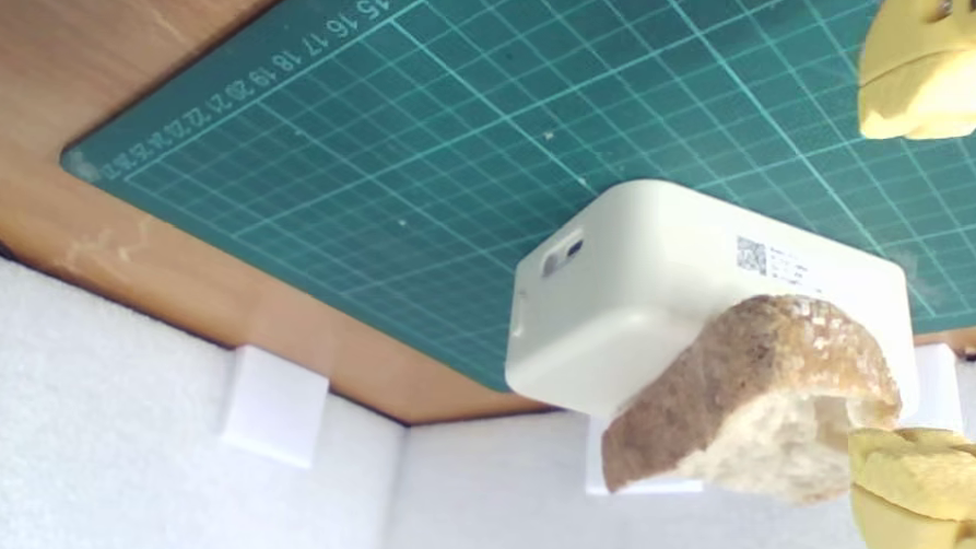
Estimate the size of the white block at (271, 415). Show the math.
True size ≈ 6.8 cm
Opposite edges: (263, 454), (284, 359)
Apparent size = sqrt((284 - 263)^2 + (454 - 359)^2) = 97 px
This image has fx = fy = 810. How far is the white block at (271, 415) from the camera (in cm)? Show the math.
Distance from the camera = focal length * true size / apparent size = 810 * 6.8 / 97 = 56.8 cm
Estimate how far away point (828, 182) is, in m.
0.296
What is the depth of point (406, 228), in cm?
37.7
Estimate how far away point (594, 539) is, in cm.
51.4
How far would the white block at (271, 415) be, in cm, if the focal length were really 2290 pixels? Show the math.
Distance from the camera = focal length * true size / apparent size = 2290 * 6.8 / 97 = 160.5 cm
